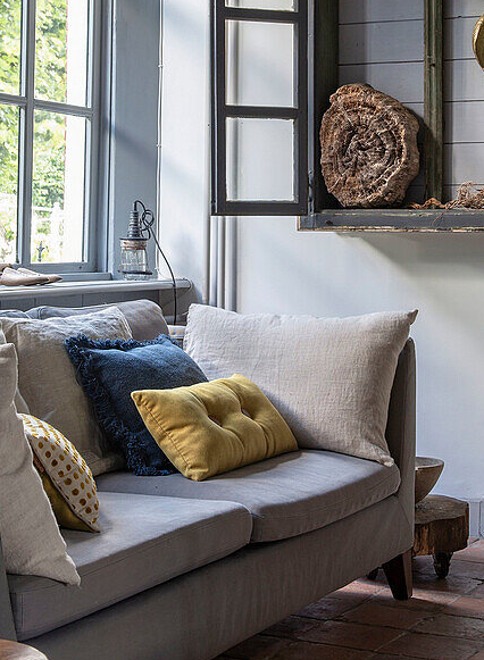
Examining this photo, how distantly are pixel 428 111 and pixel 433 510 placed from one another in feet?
5.48

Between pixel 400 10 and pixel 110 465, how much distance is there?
2.53 meters

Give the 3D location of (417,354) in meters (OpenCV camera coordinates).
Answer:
(0.73, 0.10, 5.23)

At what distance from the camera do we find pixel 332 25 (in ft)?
17.0

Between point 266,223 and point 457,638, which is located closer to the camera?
point 457,638

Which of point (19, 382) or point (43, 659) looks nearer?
point (43, 659)

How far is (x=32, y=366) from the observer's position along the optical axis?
3.34 metres

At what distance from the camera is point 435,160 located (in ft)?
16.7

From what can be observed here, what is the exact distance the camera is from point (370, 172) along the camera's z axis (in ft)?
16.5

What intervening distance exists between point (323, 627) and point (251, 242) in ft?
6.94

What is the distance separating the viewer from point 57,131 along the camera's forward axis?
5362 millimetres

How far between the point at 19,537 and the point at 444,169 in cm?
318

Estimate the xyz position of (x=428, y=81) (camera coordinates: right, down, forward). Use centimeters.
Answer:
(76, -101, 505)

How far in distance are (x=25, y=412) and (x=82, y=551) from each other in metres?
0.50

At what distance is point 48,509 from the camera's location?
2.48 metres

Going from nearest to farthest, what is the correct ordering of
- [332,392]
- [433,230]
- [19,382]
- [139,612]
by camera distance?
[139,612] → [19,382] → [332,392] → [433,230]

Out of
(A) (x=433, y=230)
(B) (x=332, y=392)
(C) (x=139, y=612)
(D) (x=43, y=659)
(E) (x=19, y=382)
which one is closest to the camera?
(D) (x=43, y=659)

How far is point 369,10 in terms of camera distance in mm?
5182

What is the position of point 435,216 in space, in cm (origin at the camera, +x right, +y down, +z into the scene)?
(76, -45, 488)

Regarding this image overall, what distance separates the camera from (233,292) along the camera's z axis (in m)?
5.54

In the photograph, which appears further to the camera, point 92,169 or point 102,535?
point 92,169

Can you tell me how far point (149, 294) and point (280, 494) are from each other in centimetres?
217

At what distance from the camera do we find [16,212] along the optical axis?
5.10m
